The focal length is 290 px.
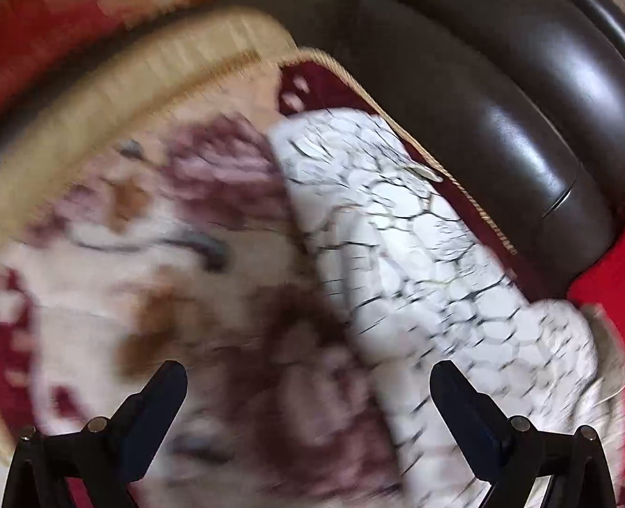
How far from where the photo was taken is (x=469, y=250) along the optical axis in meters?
0.220

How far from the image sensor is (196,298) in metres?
0.148

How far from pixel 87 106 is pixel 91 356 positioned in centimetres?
18.4

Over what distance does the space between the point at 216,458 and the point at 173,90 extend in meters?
0.276

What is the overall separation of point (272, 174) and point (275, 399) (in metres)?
0.150

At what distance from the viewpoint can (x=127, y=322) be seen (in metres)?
0.129

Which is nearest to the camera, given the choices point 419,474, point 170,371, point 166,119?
point 170,371

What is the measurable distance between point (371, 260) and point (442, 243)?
78 millimetres

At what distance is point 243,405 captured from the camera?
131 mm

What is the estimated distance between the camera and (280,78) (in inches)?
9.67

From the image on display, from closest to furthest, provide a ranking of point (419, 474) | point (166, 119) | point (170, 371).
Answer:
point (170, 371) < point (419, 474) < point (166, 119)

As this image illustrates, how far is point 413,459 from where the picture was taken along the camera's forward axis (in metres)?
0.138

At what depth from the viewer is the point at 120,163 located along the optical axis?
17.0cm

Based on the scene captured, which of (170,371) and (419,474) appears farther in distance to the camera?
(419,474)

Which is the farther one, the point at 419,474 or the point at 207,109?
the point at 207,109

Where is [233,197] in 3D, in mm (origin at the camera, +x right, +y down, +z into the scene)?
(-52, -38, 185)

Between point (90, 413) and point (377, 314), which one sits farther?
point (377, 314)

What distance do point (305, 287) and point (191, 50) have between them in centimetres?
23.5

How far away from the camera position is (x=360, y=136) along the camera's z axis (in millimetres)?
222

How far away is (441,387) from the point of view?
9.4 cm

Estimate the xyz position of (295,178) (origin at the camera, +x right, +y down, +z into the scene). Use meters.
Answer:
(-0.012, -0.054, 0.200)

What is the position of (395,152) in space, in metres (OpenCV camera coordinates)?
(0.073, -0.090, 0.237)
